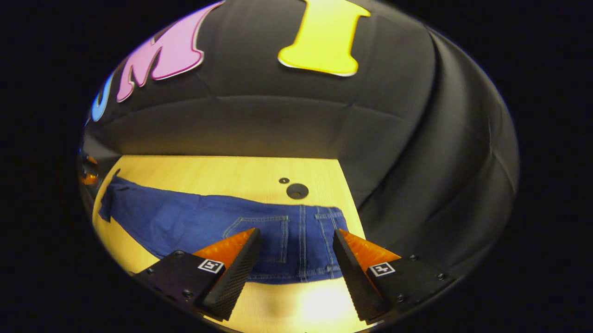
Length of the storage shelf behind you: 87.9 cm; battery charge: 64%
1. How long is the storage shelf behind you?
The storage shelf behind you is 87.9 cm long.
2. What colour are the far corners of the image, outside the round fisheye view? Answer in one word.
Black
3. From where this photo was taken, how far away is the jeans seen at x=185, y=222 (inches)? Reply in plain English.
9.0 inches, roughly.
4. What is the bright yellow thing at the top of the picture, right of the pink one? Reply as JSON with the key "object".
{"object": "yellow letter I"}
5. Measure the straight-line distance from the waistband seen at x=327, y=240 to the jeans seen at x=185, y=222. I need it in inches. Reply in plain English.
roughly 11.6 inches
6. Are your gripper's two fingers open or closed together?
The two fingers are open, with a gap between them.
